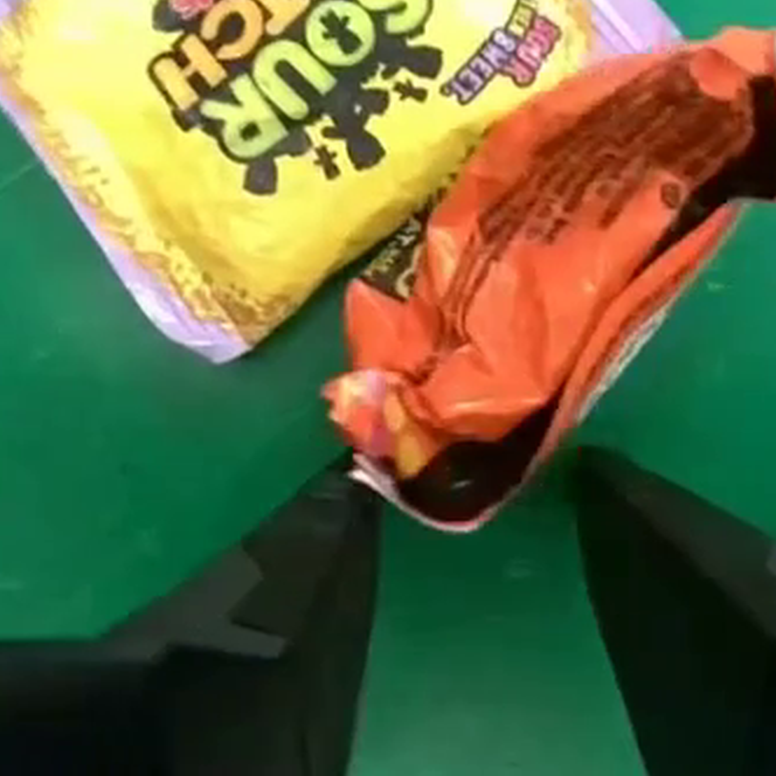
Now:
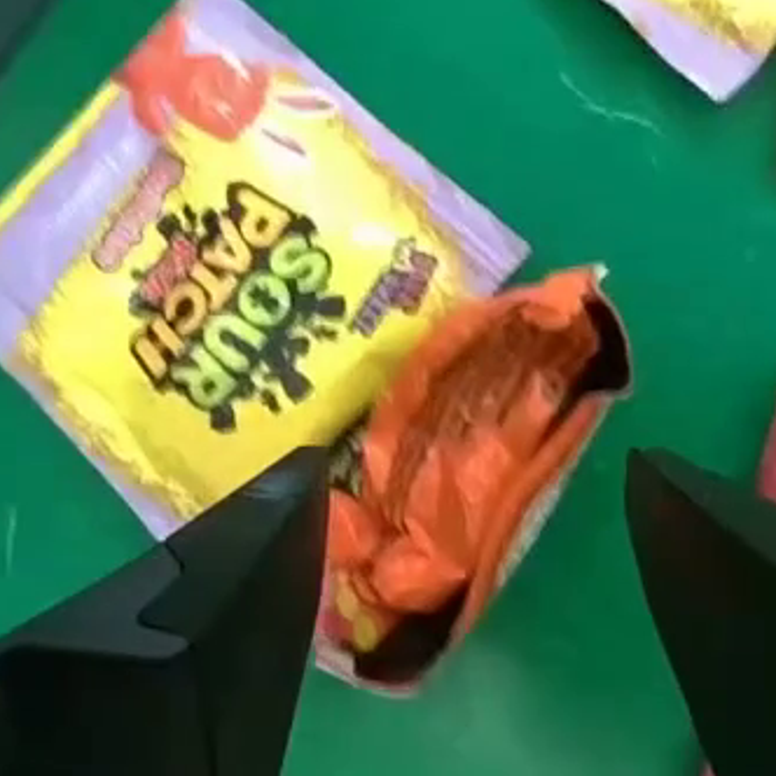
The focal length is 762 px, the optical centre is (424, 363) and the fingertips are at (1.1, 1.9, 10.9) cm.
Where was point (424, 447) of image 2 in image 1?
[500, 244]
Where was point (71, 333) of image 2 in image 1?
[68, 36]
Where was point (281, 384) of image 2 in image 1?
[344, 143]
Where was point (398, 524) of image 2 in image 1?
[459, 331]
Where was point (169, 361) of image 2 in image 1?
[200, 91]
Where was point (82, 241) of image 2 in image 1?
out of view
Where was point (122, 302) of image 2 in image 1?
[145, 7]
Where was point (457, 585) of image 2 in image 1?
[530, 411]
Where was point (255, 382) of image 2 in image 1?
[311, 135]
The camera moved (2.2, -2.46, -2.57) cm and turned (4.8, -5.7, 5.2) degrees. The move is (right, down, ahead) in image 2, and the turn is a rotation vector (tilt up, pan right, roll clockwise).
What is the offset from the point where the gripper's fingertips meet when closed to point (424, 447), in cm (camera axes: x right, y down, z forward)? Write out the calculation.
Match in image 1: (500, 244)
Lens distortion: small
With the camera's turn undone = (500, 244) rotated by (-4.8, 5.7, -5.2) degrees = (568, 298)
Parallax in y = 298 − 447 = -149 px
Pixels from centre = 298 − 363 = -65 px
Depth = (focal length × move down − pixels from centre × move ahead) ÷ parallax = (762 × (-2.46) − (-65) × (-2.57)) ÷ (-149) = (-1874.52 − 167.05) ÷ (-149) = -2041.57 ÷ (-149) = 13.7 cm
Right of the camera = (x − centre x) × depth ÷ focal length = (424 − 424) × 13.7 ÷ 762 = 0.0 cm
Down from the camera = (y − centre y) × depth ÷ focal length = (447 − 363) × 13.7 ÷ 762 = 1.5 cm
From the fingertips = (right, down, depth) − fingertips = (0.0, 1.5, 13.7) − (1.1, 1.9, 10.9) = (-1.1, -0.4, 2.8) cm
Between the fingers? no
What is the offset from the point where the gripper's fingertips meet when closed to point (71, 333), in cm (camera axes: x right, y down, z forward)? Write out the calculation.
Match in image 1: (68, 36)
Lens distortion: small
With the camera's turn undone = (68, 36) rotated by (-4.8, 5.7, -5.2) degrees = (142, 148)
Parallax in y = 148 − 333 = -185 px
Pixels from centre = 148 − 363 = -215 px
Depth = (focal length × move down − pixels from centre × move ahead) ÷ parallax = (762 × (-2.46) − (-215) × (-2.57)) ÷ (-185) = (-1874.52 − 552.55) ÷ (-185) = -2427.07 ÷ (-185) = 13.1 cm
Right of the camera = (x − centre x) × depth ÷ focal length = (71 − 424) × 13.1 ÷ 762 = -6.1 cm
Down from the camera = (y − centre y) × depth ÷ focal length = (333 − 363) × 13.1 ÷ 762 = -0.5 cm
From the fingertips = (right, down, depth) − fingertips = (-6.1, -0.5, 13.1) − (1.1, 1.9, 10.9) = (-7.2, -2.4, 2.2) cm
Between the fingers? no
